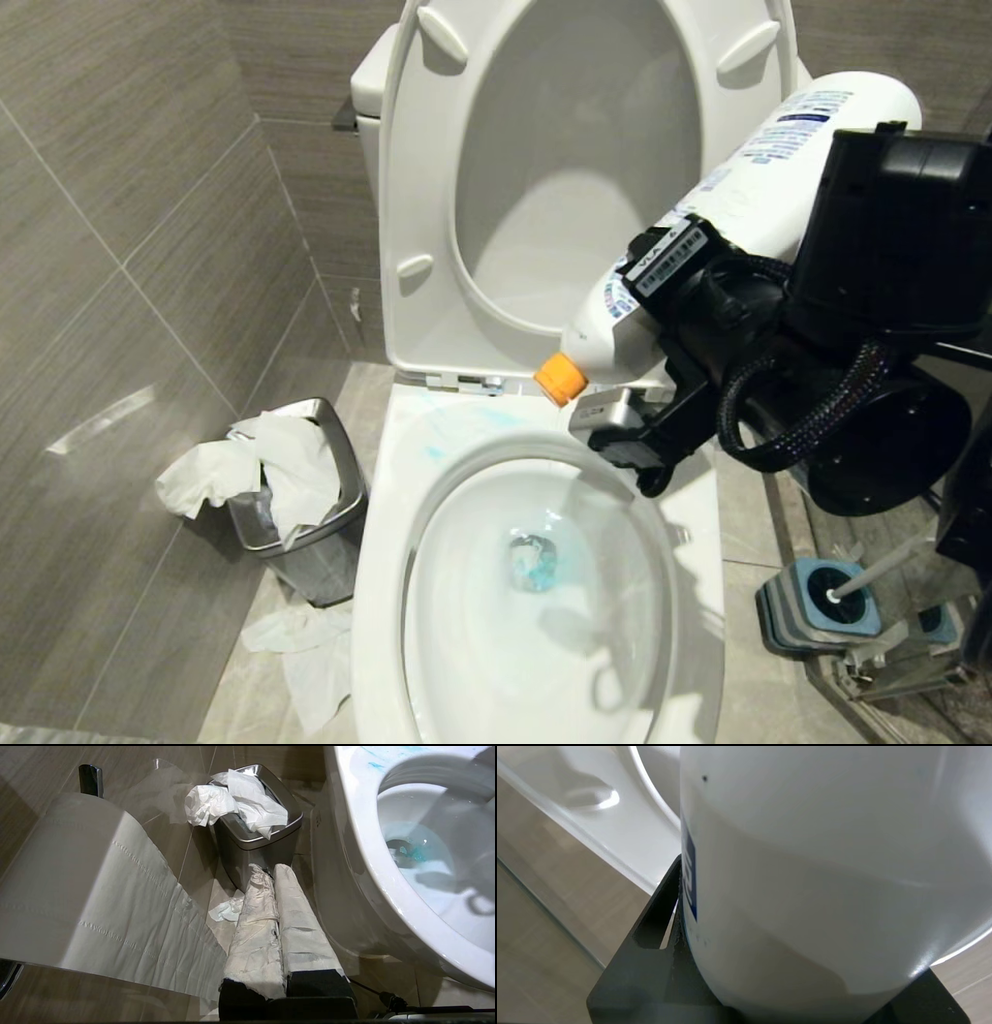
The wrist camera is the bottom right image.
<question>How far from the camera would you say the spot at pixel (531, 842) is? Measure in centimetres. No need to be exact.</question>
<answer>54 cm.</answer>
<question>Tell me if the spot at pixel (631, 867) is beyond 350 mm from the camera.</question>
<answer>No.</answer>
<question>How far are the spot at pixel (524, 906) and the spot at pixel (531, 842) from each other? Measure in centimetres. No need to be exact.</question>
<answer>13 cm.</answer>
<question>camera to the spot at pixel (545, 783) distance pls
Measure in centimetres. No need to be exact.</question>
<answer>22 cm.</answer>
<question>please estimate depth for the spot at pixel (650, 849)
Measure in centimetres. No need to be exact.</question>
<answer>24 cm.</answer>
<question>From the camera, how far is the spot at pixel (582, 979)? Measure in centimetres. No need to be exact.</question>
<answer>62 cm.</answer>
